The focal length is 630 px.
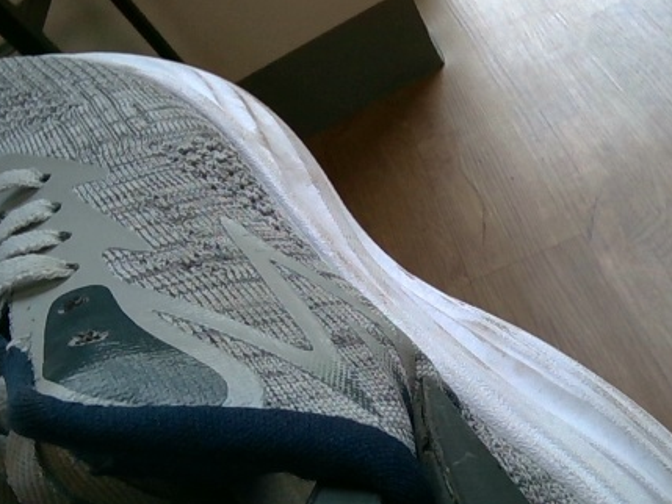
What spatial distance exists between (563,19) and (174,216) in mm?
763

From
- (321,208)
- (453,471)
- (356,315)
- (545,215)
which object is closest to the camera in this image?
(453,471)

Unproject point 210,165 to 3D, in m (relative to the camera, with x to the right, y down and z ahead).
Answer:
(-0.029, -0.020, 0.148)

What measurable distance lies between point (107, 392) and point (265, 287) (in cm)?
3.4

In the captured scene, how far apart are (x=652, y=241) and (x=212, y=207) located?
538 millimetres

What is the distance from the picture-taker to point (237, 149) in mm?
157

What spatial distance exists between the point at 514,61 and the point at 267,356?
2.457 ft

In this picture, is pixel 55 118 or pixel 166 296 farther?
pixel 55 118

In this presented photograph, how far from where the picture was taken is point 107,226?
125 millimetres

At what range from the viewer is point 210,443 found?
72 mm

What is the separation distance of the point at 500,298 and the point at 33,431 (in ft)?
1.82

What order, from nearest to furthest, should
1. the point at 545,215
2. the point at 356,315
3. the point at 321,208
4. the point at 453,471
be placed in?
the point at 453,471 → the point at 356,315 → the point at 321,208 → the point at 545,215

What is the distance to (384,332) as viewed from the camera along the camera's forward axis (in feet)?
0.33

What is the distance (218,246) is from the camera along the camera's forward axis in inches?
4.73

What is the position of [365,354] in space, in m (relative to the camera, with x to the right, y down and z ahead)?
(0.004, 0.015, 0.090)

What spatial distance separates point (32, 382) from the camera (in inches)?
3.40

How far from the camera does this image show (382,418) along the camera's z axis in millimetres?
79

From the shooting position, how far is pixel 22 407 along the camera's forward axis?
0.08 metres

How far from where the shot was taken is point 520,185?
2.145 ft

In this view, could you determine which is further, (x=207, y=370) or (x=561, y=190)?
(x=561, y=190)

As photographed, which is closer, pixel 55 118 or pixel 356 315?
pixel 356 315

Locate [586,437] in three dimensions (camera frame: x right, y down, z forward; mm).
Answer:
(49, 36, 119)

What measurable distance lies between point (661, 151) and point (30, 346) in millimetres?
645
